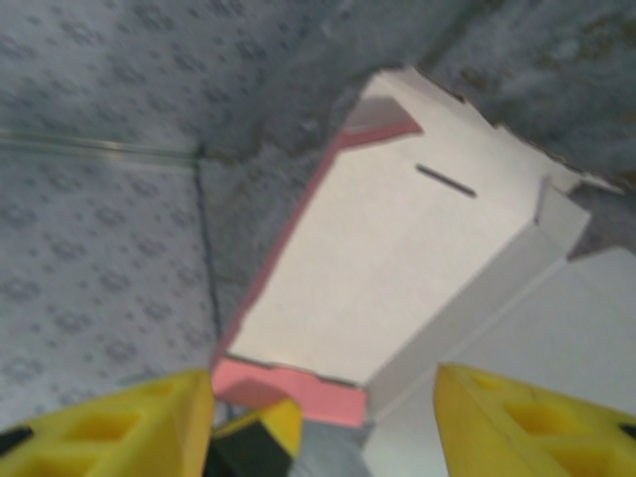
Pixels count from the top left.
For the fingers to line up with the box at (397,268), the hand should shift 0.047 meters to the right.
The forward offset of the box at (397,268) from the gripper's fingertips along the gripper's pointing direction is 0.136 meters.
